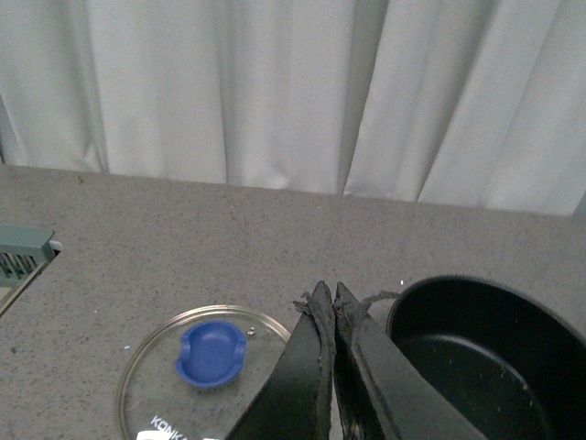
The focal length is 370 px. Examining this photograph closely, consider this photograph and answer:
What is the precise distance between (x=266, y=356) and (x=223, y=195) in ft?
0.982

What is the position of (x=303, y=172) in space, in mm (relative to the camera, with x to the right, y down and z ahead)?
(18, -85, 589)

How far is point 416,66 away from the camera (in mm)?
479

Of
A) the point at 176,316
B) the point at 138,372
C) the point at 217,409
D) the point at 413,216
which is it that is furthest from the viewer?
the point at 413,216

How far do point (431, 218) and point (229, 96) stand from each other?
0.360m

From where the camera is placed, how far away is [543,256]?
0.520 meters

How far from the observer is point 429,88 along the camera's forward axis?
51.0 cm

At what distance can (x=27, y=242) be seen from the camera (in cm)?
47.1

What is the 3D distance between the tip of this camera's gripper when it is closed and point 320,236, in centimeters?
41.8

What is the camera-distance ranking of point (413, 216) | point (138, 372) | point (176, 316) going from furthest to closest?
1. point (413, 216)
2. point (176, 316)
3. point (138, 372)

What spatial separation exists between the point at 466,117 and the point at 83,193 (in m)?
0.580

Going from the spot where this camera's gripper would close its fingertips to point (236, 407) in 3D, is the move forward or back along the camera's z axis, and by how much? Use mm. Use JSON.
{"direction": "forward", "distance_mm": 212}

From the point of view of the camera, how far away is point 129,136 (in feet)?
1.881

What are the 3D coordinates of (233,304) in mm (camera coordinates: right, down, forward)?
(-65, 88, 408)

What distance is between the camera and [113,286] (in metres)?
0.420

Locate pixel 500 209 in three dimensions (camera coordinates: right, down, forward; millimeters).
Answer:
(349, -28, 610)

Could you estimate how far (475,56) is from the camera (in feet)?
1.533

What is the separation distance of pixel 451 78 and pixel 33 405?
1.960 ft

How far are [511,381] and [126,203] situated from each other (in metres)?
0.534

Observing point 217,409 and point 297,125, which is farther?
point 297,125

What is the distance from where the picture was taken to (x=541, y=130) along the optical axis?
530 millimetres

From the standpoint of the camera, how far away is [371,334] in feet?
0.255

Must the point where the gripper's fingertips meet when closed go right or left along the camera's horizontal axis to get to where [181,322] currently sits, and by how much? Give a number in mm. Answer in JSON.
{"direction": "left", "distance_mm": 125}

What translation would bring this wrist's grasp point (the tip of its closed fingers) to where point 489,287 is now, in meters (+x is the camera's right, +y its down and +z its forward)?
(0.172, 0.038, 0.234)

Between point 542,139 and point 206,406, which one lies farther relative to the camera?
point 542,139

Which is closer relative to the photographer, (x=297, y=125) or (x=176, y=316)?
(x=176, y=316)

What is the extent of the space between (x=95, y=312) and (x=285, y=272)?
0.215m
